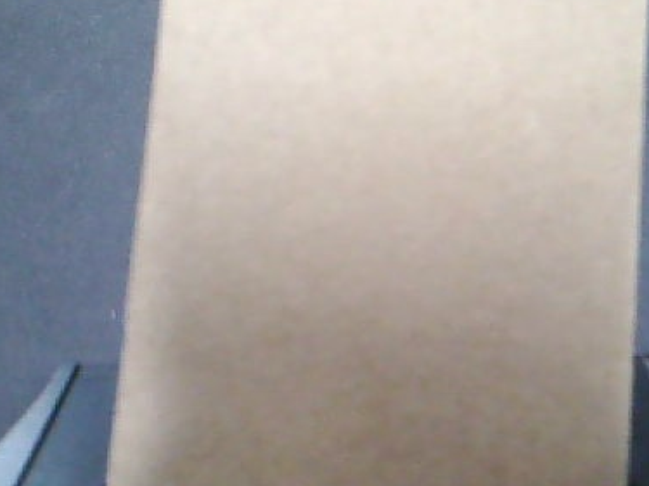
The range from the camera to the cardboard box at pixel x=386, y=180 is 8 cm.
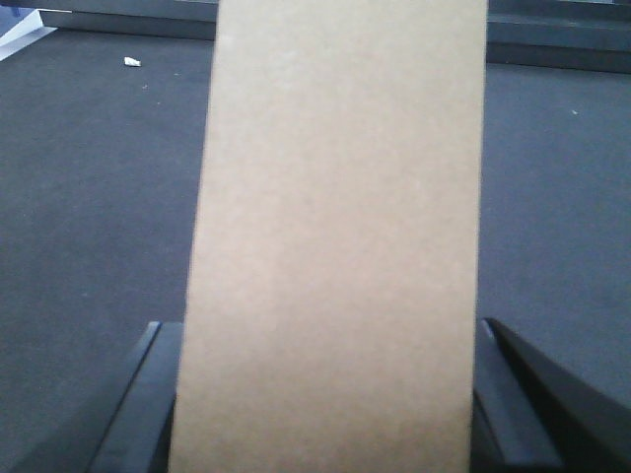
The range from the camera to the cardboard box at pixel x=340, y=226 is 8 cm.
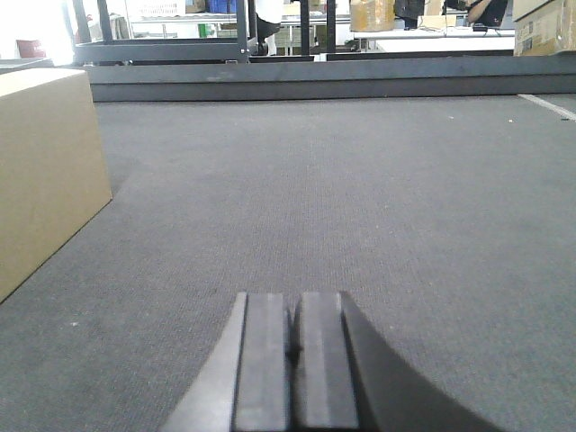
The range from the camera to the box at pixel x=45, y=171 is 43 cm.
